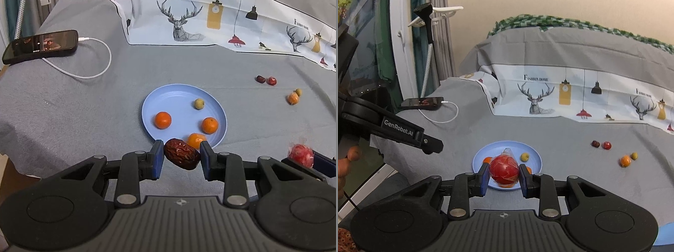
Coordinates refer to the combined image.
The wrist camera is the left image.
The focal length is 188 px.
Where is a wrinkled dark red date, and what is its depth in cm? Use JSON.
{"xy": [181, 156], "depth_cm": 13.4}
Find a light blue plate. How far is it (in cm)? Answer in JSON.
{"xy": [163, 97], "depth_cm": 46.2}
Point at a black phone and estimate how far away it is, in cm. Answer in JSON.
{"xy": [41, 45], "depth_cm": 26.6}
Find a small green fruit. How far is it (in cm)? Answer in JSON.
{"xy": [199, 103], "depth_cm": 45.8}
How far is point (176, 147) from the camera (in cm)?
13.7
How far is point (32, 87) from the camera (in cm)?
22.5
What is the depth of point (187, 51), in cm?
63.8
